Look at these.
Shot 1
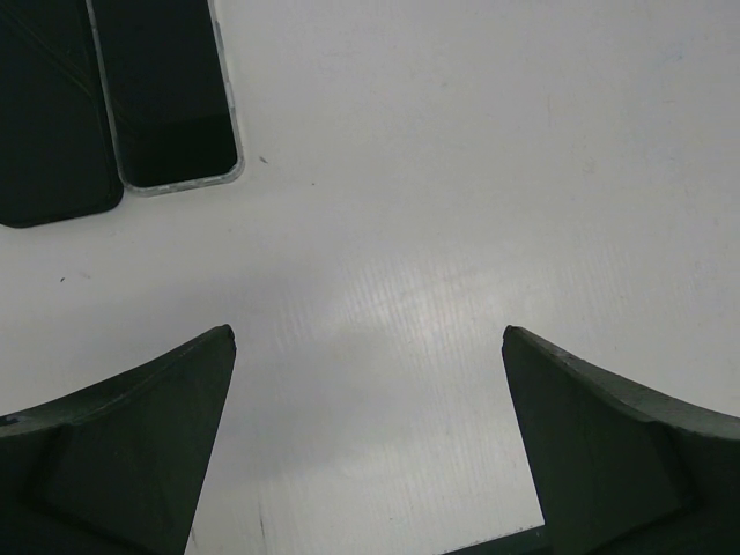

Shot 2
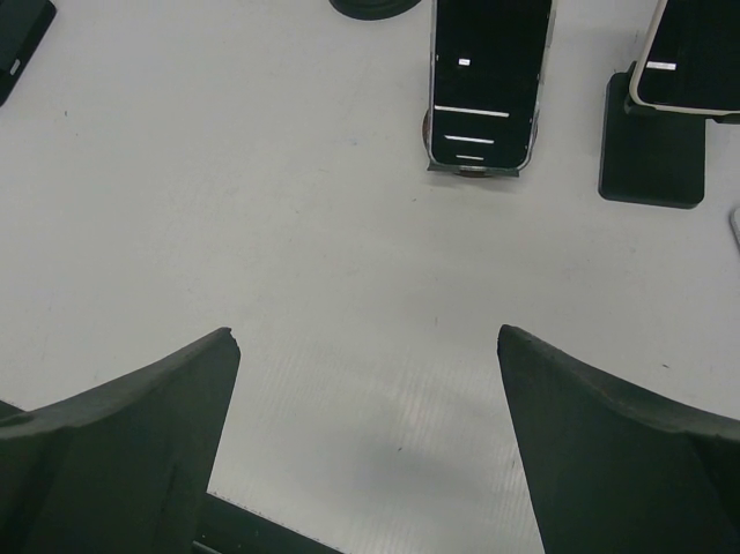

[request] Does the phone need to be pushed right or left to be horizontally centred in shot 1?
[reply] right
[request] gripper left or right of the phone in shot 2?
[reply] left
